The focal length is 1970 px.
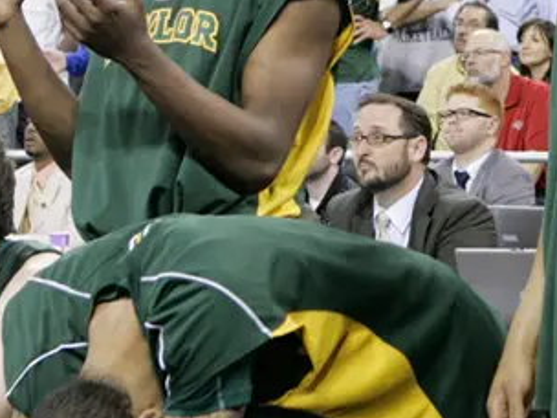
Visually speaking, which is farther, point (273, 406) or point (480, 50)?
point (480, 50)

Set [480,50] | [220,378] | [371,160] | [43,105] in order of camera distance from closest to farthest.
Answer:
[220,378] → [43,105] → [371,160] → [480,50]

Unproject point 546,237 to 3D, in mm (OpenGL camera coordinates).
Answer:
(425, -45, -3114)

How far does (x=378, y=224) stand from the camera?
254 inches

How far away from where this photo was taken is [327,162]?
7.24 metres

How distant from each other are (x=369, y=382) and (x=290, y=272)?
1.02 feet

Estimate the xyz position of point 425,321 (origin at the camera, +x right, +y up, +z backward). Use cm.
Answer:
(25, -19, -331)

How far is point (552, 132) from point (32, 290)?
0.92m

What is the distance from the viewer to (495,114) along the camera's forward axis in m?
7.35

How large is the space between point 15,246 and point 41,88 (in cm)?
89

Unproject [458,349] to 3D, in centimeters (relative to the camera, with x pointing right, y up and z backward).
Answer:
(31, -24, -339)

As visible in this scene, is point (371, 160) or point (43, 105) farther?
point (371, 160)

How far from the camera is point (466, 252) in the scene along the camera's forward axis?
5156mm

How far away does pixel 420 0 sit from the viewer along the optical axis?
916cm

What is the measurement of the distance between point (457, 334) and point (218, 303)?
595mm

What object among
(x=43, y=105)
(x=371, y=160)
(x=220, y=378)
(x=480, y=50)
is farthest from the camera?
(x=480, y=50)

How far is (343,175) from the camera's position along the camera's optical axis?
24.7ft

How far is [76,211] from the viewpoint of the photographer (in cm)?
352

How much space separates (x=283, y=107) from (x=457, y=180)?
4.02 metres

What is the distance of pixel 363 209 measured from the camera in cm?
654

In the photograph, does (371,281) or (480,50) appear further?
(480,50)

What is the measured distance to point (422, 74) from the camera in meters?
9.46

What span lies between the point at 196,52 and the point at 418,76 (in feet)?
20.1
